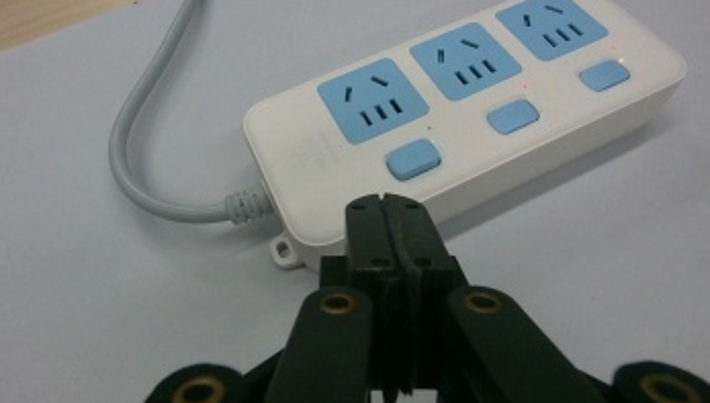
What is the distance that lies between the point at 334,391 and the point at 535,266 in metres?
0.13

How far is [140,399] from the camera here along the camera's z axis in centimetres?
15.3

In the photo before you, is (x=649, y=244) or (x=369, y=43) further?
(x=369, y=43)

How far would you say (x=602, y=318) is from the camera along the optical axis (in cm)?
15.7

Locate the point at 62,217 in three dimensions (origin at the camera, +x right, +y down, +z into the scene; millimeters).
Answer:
(-129, 7, 192)

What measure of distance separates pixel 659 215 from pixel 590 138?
4.1cm

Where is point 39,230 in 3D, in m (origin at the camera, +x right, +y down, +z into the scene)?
(-0.138, 0.013, 0.190)

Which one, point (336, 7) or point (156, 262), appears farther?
point (336, 7)

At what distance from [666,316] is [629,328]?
0.01m

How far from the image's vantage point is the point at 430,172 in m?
0.16

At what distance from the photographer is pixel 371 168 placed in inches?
6.24

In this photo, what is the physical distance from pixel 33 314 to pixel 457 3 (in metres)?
0.25

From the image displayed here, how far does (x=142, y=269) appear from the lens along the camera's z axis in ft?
0.58

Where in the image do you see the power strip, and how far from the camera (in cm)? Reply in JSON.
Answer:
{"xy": [483, 117], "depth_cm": 16.6}

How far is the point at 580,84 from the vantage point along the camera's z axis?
17.0 centimetres

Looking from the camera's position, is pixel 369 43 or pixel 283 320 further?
pixel 369 43

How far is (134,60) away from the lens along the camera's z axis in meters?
0.24

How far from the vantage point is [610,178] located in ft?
0.60
